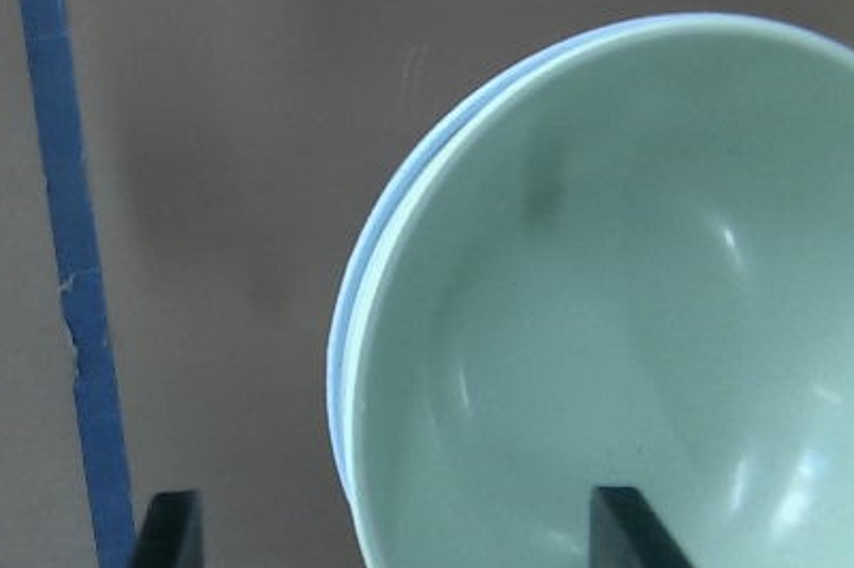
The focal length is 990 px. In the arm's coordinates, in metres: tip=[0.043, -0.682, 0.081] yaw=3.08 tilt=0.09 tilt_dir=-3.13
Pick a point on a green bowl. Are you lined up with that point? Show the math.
Green bowl: pixel (688, 274)
Spot straight below the gripper: (343, 389)
Error right in the image: about 0.082 m
Error up in the image: about 0.026 m
Image right, in the arm's axes = (cos(yaw), sin(yaw)) = (cos(3.08), sin(3.08)) = (-0.998, 0.062)
Image up, in the arm's axes = (-sin(yaw), cos(yaw)) = (-0.062, -0.998)
Move = error right * image right + error up * image up = 0.082 * (-0.998, 0.062) + 0.026 * (-0.062, -0.998) = (-0.083, -0.021) m
New position = tip + move = (0.043, -0.682) + (-0.083, -0.021) = (-0.040, -0.703) m
Distance to move = sqrt((-0.083)^2 + (-0.021)^2) = 0.086 m
Lined up (within 0.02 m)? 0.086 >= 0.02, so no
